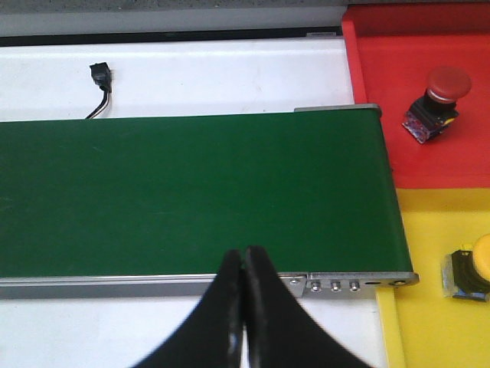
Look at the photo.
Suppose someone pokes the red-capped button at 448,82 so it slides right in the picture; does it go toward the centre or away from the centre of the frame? away from the centre
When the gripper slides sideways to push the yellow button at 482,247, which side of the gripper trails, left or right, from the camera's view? left
